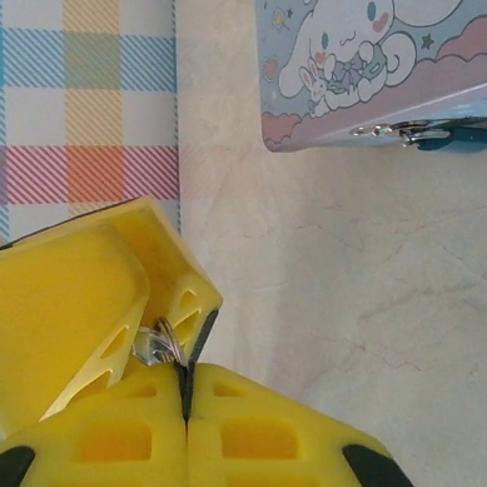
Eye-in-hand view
(1) If someone said the tiny silvery key at [157, 343] is farther from the camera than the dark blue padlock at [456, 135], would they be wrong or right?
Solution: Wrong
(2) Reading the picture downward from its upper edge, which comes last, the dark blue padlock at [456, 135] or the tiny silvery key at [157, 343]?
Solution: The tiny silvery key
(3) Sorting the dark blue padlock at [456, 135] and the tiny silvery key at [157, 343] by pixel row counted from the top, largest first, which ends up first in the list: the dark blue padlock at [456, 135] or the tiny silvery key at [157, 343]?
Solution: The tiny silvery key
(4) Would tapping the pale blue cartoon tin at [410, 18] from the left move it closer to the middle of the image?
Solution: No
(5) A sideways reach starts at the tiny silvery key at [157, 343] and ends at the dark blue padlock at [456, 135]. Which image direction is that, right or left?
Solution: Right
(6) Pulling a string tight with the dark blue padlock at [456, 135] as the anchor and the tiny silvery key at [157, 343] as the far end, which way does it stretch in the image, left or right?
Solution: Left
